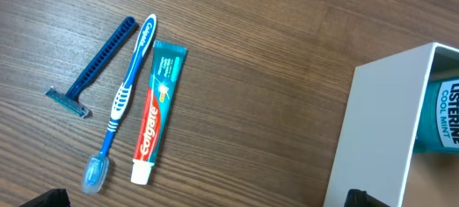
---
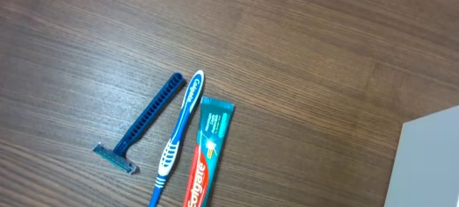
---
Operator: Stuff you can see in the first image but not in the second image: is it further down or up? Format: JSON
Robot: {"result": "down"}
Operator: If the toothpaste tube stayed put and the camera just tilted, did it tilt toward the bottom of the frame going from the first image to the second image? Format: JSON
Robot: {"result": "no"}
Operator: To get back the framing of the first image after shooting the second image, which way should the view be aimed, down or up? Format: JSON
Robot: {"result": "down"}
